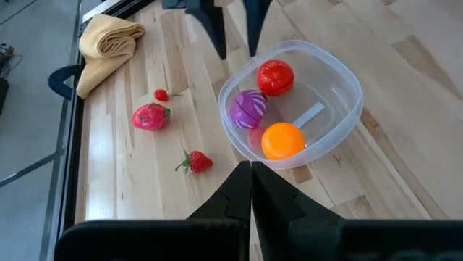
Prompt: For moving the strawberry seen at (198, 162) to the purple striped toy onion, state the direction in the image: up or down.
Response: Up.

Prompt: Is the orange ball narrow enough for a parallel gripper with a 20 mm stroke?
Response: No.

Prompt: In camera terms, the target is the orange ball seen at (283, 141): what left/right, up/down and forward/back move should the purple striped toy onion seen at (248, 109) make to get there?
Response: Right by 39 mm; down by 41 mm; back by 35 mm.

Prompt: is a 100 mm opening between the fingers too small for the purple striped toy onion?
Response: No.

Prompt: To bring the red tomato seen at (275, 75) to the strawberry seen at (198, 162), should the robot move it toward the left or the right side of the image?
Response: Left.

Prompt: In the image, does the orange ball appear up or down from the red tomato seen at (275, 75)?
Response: Down.

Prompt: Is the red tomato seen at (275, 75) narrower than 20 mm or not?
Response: No.

